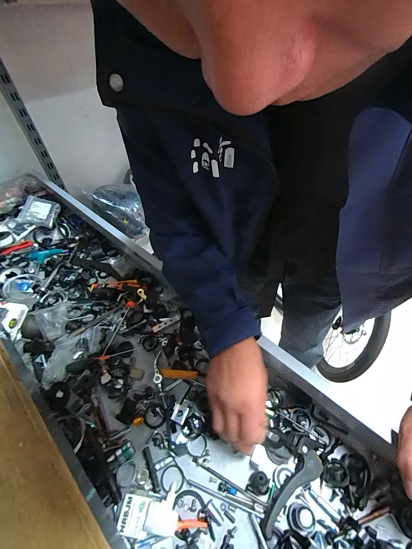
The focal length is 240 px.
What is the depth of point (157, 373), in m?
0.45
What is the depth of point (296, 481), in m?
0.32
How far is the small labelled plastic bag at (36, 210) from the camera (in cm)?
73.4
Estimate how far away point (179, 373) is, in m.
0.45
